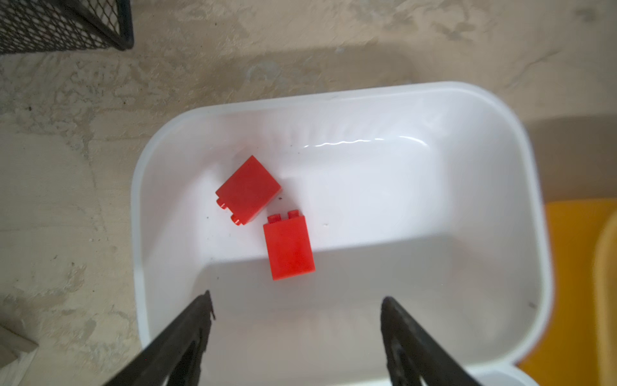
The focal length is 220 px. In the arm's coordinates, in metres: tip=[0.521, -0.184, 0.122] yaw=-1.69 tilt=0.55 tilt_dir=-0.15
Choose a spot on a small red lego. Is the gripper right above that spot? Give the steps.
Small red lego: at (251, 188)
Where the gripper would land: (293, 269)
Offset right in the image ≈ -0.030 m
Offset up in the image ≈ 0.055 m
Image right, in the arm's axes = (cos(yaw), sin(yaw)) = (cos(-1.69), sin(-1.69)) = (-0.119, -0.993)
Image up, in the arm's axes = (-sin(yaw), cos(yaw)) = (0.993, -0.119)
Move = offset right · image right + offset up · image up = -0.030 · (-0.119, -0.993) + 0.055 · (0.993, -0.119) = (0.058, 0.023) m
Target = tip + move = (0.521, -0.184) + (0.058, 0.023) = (0.579, -0.161) m
Length of the move = √(0.058² + 0.023²) = 0.062 m
Lined up (within 0.02 m)? 0.062 ≥ 0.02, so no
